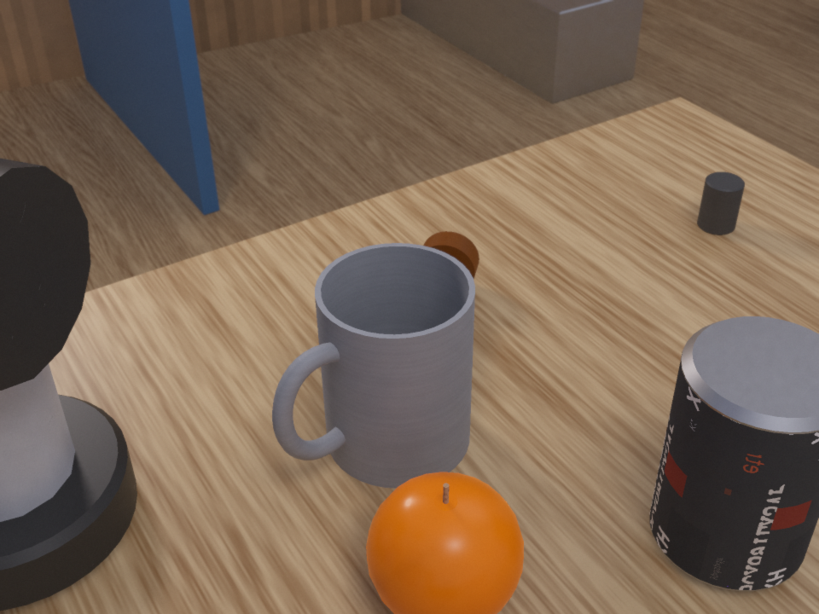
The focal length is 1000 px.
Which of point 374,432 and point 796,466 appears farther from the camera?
point 374,432

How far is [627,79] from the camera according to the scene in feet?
8.534

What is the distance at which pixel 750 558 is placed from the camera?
44.6cm

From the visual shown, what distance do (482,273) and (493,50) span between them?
2085 millimetres

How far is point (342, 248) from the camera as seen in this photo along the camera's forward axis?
2.275ft

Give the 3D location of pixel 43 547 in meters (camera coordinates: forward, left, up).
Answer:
(0.448, 0.164, -0.108)

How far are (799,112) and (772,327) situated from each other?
87.15 inches

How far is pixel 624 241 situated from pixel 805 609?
303mm

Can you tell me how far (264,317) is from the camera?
0.633 metres

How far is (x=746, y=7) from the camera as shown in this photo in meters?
3.006

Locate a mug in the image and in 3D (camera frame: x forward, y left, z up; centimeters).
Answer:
(388, 379), at (47.2, 1.0, -3.4)

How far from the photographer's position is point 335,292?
20.18 inches

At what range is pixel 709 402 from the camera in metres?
0.412

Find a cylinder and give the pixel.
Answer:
[720,203]

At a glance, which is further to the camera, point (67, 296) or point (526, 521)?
point (526, 521)

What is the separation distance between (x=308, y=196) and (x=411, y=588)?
179.9cm

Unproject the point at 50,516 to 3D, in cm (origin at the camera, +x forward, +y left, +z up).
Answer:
(46.0, 16.5, -9.6)

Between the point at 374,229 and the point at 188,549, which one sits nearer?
the point at 188,549

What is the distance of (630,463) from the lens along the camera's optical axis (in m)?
0.530
